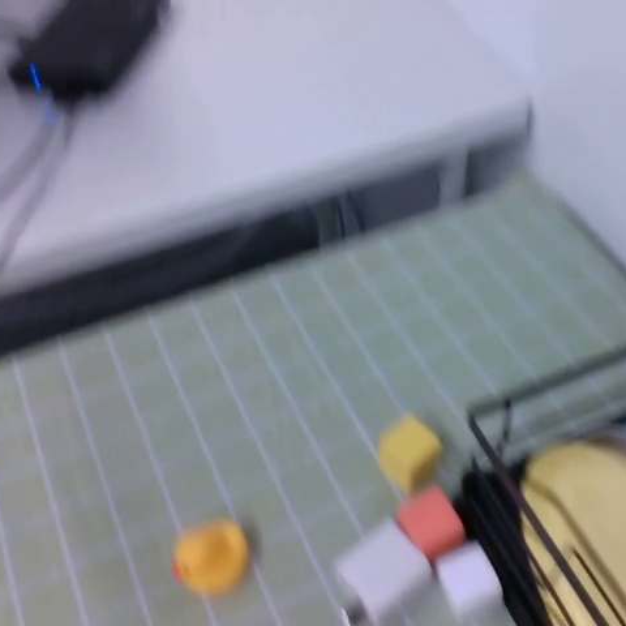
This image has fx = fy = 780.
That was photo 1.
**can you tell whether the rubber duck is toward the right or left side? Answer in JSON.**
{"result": "left"}

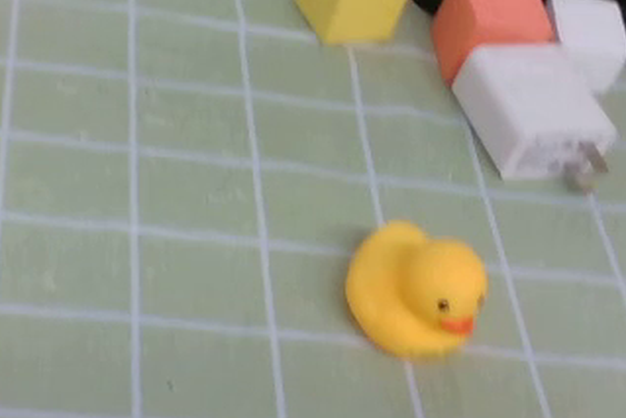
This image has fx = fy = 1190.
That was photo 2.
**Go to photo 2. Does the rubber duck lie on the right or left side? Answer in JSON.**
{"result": "right"}

